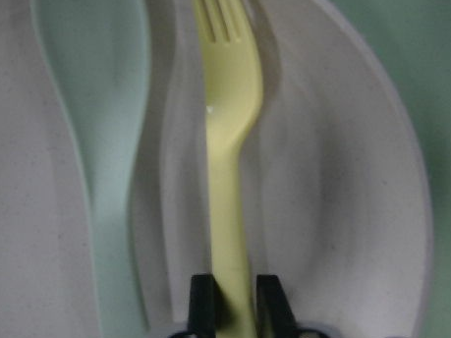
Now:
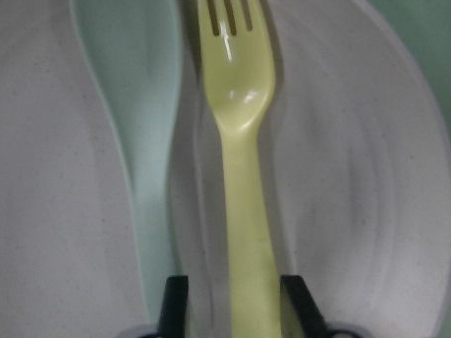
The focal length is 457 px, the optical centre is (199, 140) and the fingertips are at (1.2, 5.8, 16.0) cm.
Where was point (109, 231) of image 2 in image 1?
[65, 248]
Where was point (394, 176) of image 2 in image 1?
[367, 201]
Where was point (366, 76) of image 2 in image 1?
[342, 96]
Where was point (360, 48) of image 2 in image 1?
[337, 68]
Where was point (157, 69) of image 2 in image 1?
[124, 78]
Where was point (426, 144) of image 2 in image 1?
[401, 171]
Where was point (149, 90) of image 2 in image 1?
[114, 101]
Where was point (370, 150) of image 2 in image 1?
[343, 173]
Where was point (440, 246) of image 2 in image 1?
[411, 277]
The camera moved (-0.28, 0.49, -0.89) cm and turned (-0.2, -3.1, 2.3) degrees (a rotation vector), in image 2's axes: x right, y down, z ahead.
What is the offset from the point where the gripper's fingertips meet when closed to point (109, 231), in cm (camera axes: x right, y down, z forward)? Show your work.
Same point in image 1: (65, 248)
Lens distortion: small
With the camera's turn undone = (65, 248) rotated by (0.2, 3.1, -2.3) degrees = (96, 250)
Parallax in y = 250 - 231 = 19 px
Pixels from centre = 250 - 140 = 110 px
Depth = (focal length * move down - pixels from centre * move ahead) / parallax = (457 * 0.49 - 110 * (-0.89)) / 19 = (223.93 - (-97.9)) / 19 = 321.83 / 19 = 16.9 cm
Right of the camera = (x - centre x) * depth / focal length = (109 - 199) * 16.9 / 457 = -3.3 cm
Down from the camera = (y - centre y) * depth / focal length = (231 - 140) * 16.9 / 457 = 3.4 cm
Offset = (right, down, depth) - fingertips = (-3.3, 3.4, 16.9) - (1.2, 5.8, 16.0) = (-4.5, -2.4, 0.9) cm
Between the fingers? no
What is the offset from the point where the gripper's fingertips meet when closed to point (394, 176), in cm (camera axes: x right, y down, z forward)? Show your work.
Same point in image 1: (367, 201)
Lens distortion: small
With the camera's turn undone = (367, 201) rotated by (0.2, 3.1, -2.3) degrees = (398, 193)
Parallax in y = 193 - 176 = 17 px
Pixels from centre = 193 - 140 = 53 px
Depth = (focal length * move down - pixels from centre * move ahead) / parallax = (457 * 0.49 - 53 * (-0.89)) / 17 = (223.93 - (-47.17)) / 17 = 271.1 / 17 = 15.9 cm
Right of the camera = (x - centre x) * depth / focal length = (394 - 199) * 15.9 / 457 = 6.8 cm
Down from the camera = (y - centre y) * depth / focal length = (176 - 140) * 15.9 / 457 = 1.3 cm
Offset = (right, down, depth) - fingertips = (6.8, 1.3, 15.9) - (1.2, 5.8, 16.0) = (5.6, -4.5, -0.1) cm
Between the fingers? no
